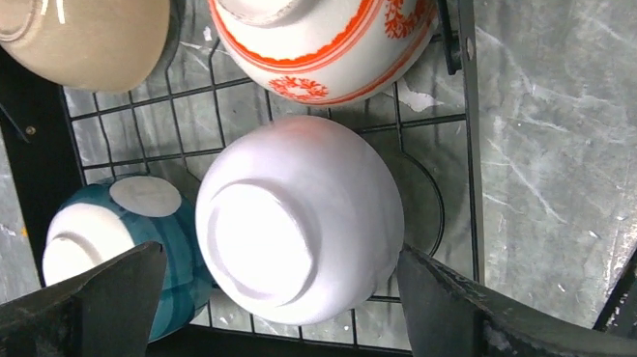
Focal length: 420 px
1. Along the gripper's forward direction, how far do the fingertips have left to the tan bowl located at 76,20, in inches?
5.0 inches
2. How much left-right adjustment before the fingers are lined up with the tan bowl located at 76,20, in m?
Left by 0.109 meters
